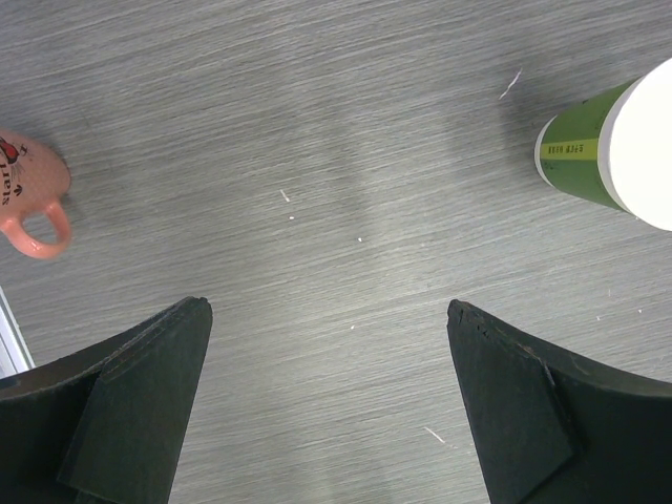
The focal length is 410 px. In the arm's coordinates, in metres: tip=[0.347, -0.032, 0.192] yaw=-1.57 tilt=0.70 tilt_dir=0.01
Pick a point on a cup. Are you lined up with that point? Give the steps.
Cup: pixel (34, 173)
Where the gripper would land, going straight down: (332, 238)
Error right in the image ≈ -0.191 m
Error up in the image ≈ 0.049 m
Image right, in the arm's axes = (cos(yaw), sin(yaw)) = (cos(-1.57), sin(-1.57)) = (0.001, -1.000)
Image up, in the arm's axes = (-sin(yaw), cos(yaw)) = (1.000, 0.001)
Move = error right × image right + error up × image up = -0.191 × (0.001, -1.000) + 0.049 × (1.000, 0.001) = (0.049, 0.191) m
Target = tip + move = (0.347, -0.032) + (0.049, 0.191) = (0.396, 0.159) m
Distance to move = √(0.049² + 0.191²) = 0.197 m
Lined up (within 0.02 m)? 0.197 ≥ 0.02, so no
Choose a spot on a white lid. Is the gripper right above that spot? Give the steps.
White lid: pixel (641, 146)
Where the gripper would land, going straight down: (332, 238)
Error right in the image ≈ 0.155 m
Error up in the image ≈ 0.061 m
Image right, in the arm's axes = (cos(yaw), sin(yaw)) = (cos(-1.57), sin(-1.57)) = (0.001, -1.000)
Image up, in the arm's axes = (-sin(yaw), cos(yaw)) = (1.000, 0.001)
Move = error right × image right + error up × image up = 0.155 × (0.001, -1.000) + 0.061 × (1.000, 0.001) = (0.061, -0.155) m
Target = tip + move = (0.347, -0.032) + (0.061, -0.155) = (0.408, -0.187) m
Distance to move = √(0.061² + (-0.155)²) = 0.167 m
Lined up (within 0.02 m)? 0.167 ≥ 0.02, so no
